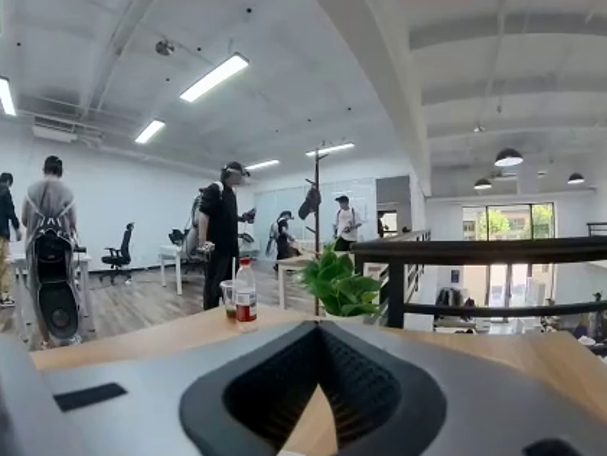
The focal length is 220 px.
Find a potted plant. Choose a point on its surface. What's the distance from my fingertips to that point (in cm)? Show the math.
Where the fingertips would meet: at (302, 316), depth ≈ 10.7 cm
Potted plant: at (342, 280), depth ≈ 50.8 cm
Ahead = object depth - fingertip depth = 50.8 - 10.7 = 40.1 cm
Right of the fingertips ≈ 7.0 cm
Down from the fingertips ≈ 10.7 cm
Total distance = √(ahead² + right² + down²) = √(40.1² + 7.0² + 10.7²) = 42.1 cm
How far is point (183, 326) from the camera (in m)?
0.567
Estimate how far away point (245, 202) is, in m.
6.577
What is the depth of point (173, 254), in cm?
295.6
